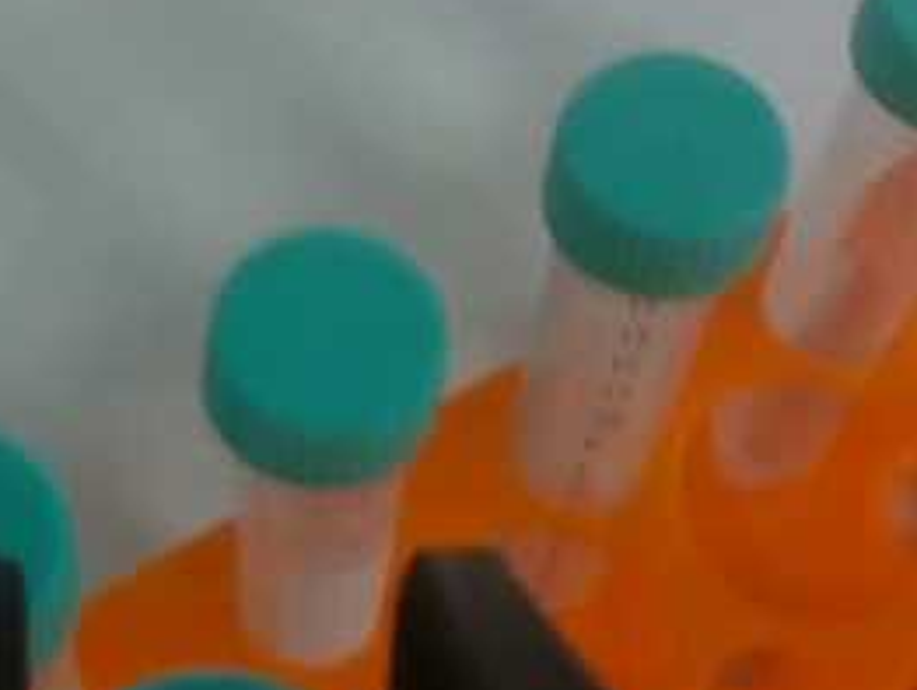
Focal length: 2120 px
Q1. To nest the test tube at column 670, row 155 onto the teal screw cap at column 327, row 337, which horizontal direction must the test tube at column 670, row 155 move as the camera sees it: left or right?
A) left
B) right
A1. A)

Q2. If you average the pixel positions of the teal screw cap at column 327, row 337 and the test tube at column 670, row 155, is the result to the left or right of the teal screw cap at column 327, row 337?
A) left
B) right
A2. B)

